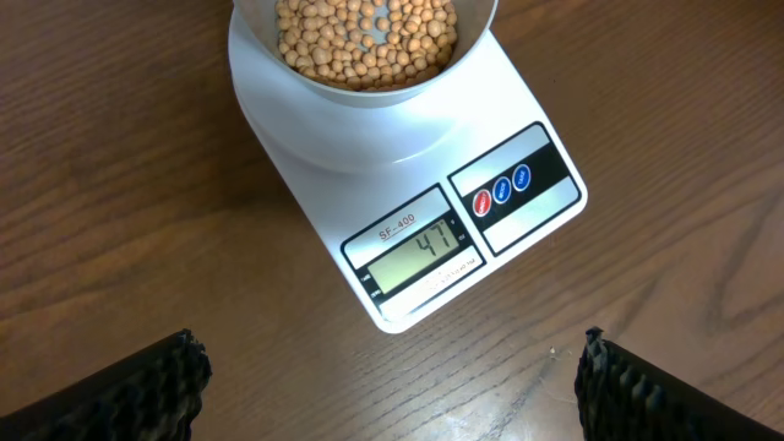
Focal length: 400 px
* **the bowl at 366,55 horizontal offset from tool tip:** Left by 1.4 cm.
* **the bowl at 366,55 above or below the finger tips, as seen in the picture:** Above.
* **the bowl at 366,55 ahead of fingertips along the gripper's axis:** 14.3 cm.
